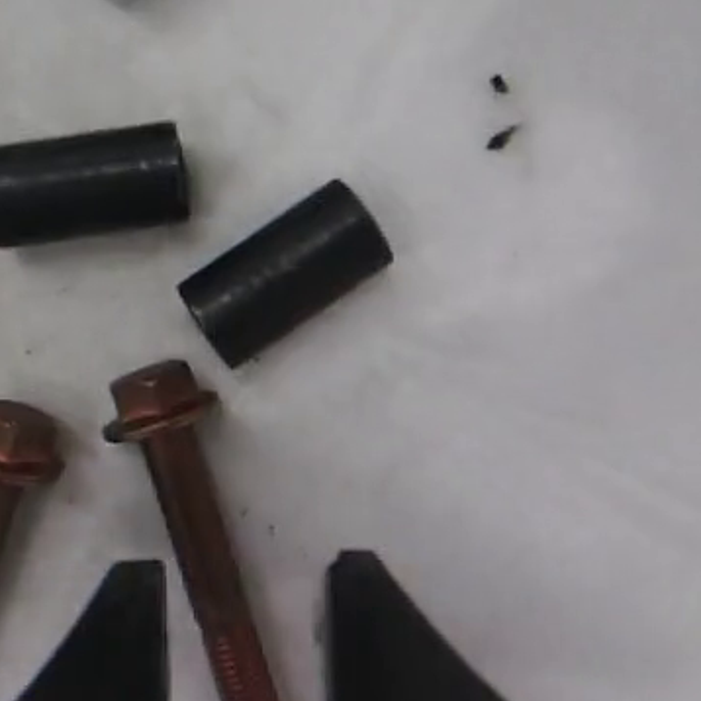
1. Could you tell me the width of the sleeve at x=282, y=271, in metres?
roughly 0.016 m
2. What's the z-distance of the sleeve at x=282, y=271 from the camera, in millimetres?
roughly 149 mm
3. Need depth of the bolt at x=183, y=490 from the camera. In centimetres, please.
roughly 15.6 cm
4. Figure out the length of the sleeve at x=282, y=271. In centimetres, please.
roughly 3.2 cm
